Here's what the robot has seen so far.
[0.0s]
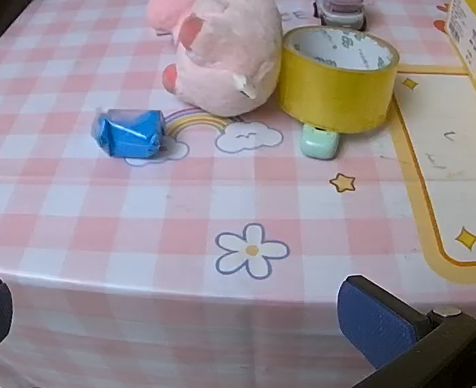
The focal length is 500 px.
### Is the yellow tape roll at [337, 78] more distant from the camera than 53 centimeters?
Nope

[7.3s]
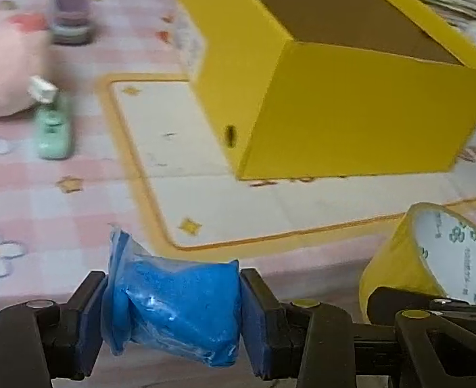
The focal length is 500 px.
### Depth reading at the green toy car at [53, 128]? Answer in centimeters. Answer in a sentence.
The camera is 33.9 centimeters from the green toy car at [53, 128].

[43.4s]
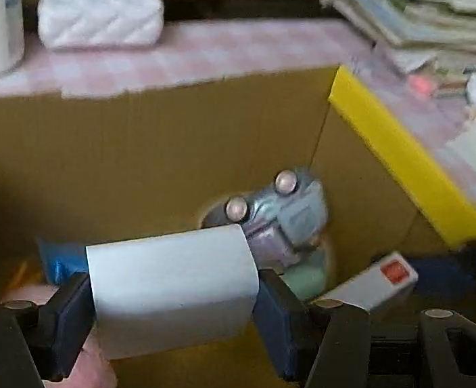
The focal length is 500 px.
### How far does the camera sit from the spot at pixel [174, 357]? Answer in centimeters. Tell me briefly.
Maybe 26.7 centimeters.

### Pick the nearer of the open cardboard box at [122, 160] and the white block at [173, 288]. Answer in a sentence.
The white block is closer.

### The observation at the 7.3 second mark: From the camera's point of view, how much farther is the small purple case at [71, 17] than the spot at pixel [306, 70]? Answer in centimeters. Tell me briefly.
Estimated 10.7 centimeters.

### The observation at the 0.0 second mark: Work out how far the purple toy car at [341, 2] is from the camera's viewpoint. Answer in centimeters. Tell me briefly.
41.7 centimeters or so.

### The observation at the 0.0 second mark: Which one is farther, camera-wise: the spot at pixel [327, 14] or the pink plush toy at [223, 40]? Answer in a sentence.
It's the spot at pixel [327, 14].

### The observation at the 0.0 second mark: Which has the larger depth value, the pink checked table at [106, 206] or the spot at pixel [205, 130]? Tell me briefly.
the spot at pixel [205, 130]

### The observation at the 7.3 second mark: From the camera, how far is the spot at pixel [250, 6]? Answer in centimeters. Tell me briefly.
About 34.8 centimeters.

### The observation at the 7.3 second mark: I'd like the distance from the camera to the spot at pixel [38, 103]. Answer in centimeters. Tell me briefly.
Depth: 37.6 centimeters.

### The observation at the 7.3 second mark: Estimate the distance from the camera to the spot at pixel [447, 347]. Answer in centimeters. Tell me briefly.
About 9.0 centimeters.

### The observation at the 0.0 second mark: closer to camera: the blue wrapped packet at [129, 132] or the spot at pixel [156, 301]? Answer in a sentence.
I'd say the spot at pixel [156, 301].

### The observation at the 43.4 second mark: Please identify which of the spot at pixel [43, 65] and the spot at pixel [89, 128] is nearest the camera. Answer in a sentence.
The spot at pixel [89, 128] is closer to the camera.

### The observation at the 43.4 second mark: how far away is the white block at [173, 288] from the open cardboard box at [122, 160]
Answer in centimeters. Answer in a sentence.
I'd say 15.0 centimeters.

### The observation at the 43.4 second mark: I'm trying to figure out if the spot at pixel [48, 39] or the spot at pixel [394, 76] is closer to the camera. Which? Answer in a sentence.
I'd say the spot at pixel [48, 39].

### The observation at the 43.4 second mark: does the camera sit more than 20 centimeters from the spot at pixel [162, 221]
Yep

